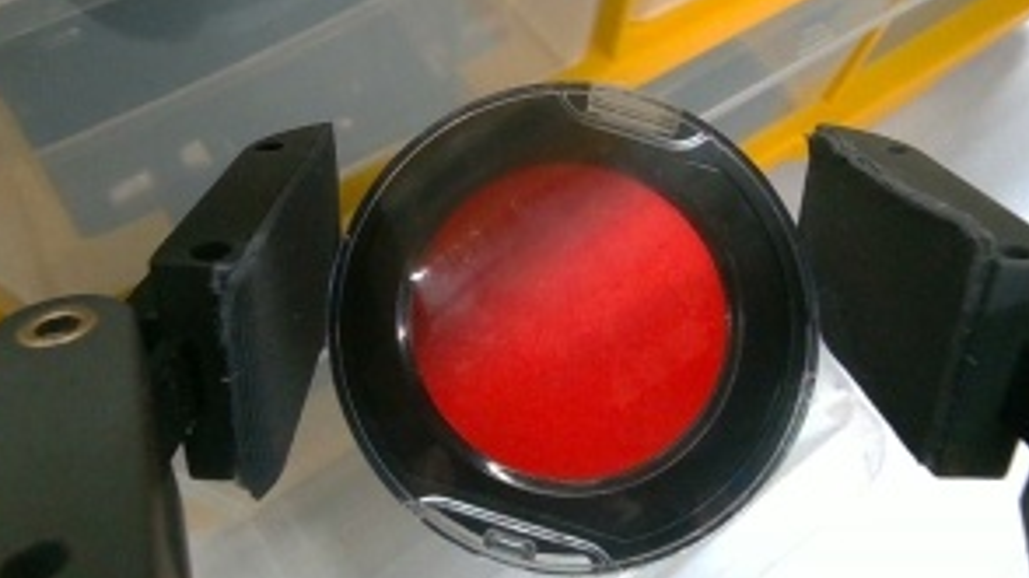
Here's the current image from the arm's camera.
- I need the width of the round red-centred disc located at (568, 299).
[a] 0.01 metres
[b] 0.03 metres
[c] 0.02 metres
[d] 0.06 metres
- [b] 0.03 metres
